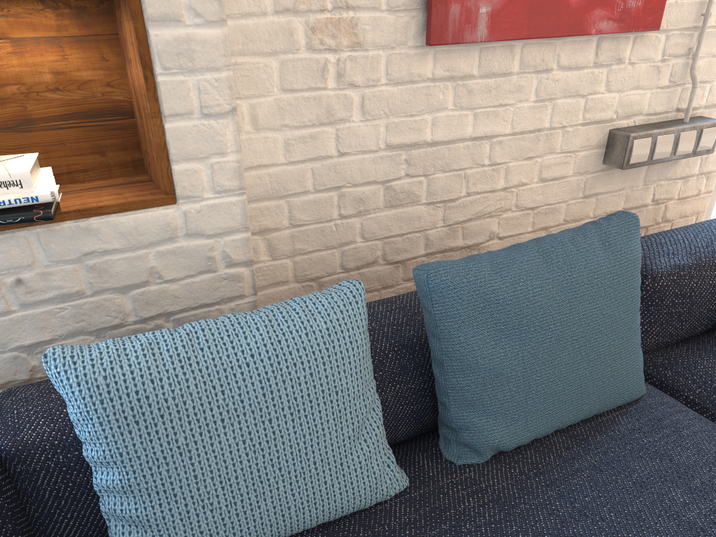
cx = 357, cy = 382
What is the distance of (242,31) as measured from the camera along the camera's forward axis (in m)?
1.22

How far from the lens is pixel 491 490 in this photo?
45.8 inches

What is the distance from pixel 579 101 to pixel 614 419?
36.7 inches

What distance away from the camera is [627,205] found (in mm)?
1997

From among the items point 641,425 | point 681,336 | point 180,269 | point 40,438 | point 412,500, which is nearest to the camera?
point 40,438

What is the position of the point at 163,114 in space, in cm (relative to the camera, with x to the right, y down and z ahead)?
(-34, -47, 107)

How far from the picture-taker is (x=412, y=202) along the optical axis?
1605 millimetres

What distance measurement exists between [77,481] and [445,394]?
0.68 m

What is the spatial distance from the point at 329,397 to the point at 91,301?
0.53m

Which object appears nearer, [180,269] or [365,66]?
[180,269]

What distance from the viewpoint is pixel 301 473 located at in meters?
1.01

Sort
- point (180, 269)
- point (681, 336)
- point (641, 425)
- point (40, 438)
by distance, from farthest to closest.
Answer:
point (681, 336) > point (641, 425) > point (180, 269) > point (40, 438)

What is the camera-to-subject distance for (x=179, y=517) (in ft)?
3.09

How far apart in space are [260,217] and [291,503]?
73cm

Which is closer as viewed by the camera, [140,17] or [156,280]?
[140,17]

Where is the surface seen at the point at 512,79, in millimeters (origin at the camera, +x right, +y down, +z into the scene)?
(397, -776, 1561)

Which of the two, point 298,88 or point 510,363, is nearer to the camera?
point 510,363

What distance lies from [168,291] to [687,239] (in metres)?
1.36

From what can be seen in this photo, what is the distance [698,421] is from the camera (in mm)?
1346

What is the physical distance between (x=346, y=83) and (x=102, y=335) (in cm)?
77

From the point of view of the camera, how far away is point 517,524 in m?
1.09

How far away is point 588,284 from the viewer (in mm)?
1205

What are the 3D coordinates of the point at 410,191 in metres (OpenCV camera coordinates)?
(0.14, -0.50, 1.59)
